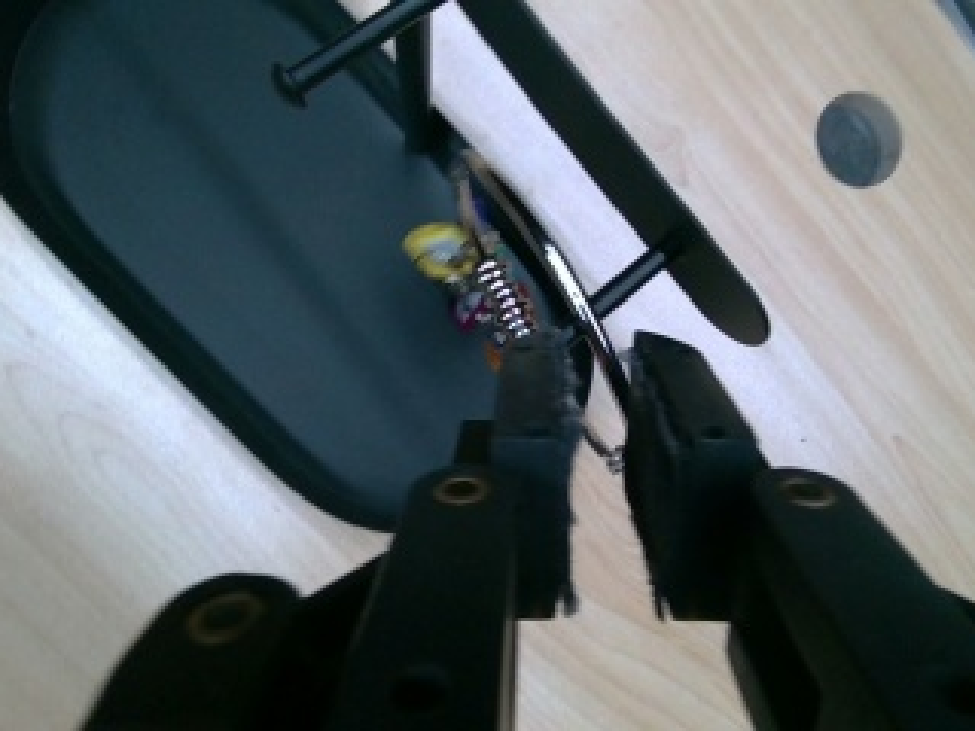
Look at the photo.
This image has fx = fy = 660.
Q: Ignore everything else; how wide is the grey round cap seen at 857,138 in cm? Answer in JSON.
A: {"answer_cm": 5.0}
Q: What's the z-distance of the grey round cap seen at 857,138 from the camera in cm? Answer in JSON.
A: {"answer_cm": 34.6}
Q: how far away is the end peg seen at 635,275 from the camera in this shot
Report lengths in cm. Answer in JSON.
A: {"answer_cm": 12.0}
